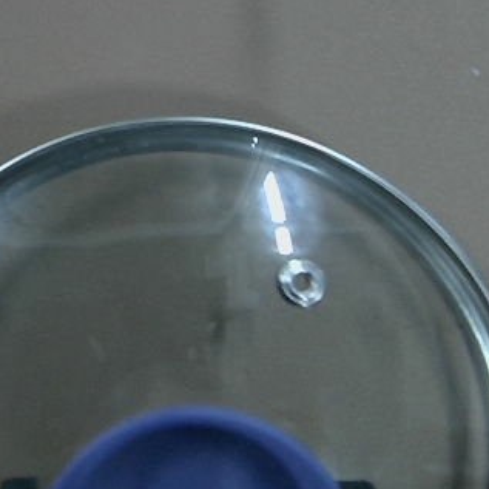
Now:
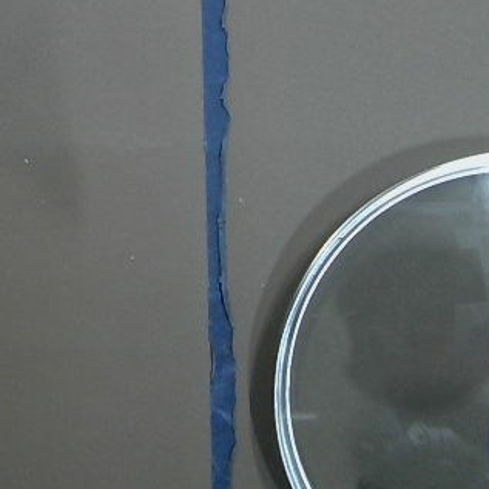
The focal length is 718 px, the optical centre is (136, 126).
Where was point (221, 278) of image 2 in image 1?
out of view
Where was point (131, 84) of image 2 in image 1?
out of view
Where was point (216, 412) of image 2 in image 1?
out of view
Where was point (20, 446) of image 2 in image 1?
out of view
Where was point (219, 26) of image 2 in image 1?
out of view
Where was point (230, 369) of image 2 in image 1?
out of view
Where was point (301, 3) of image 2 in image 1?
out of view
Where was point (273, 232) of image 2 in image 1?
out of view
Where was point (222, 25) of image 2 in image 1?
out of view
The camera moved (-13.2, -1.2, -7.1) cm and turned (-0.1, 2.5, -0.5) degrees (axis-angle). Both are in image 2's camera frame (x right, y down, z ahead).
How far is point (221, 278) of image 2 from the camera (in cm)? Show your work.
Match in image 1: out of view, so can't triangulate
Depth ≈ 26.5 cm
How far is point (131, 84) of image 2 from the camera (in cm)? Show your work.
Match in image 1: out of view, so can't triangulate
Depth ≈ 26.5 cm
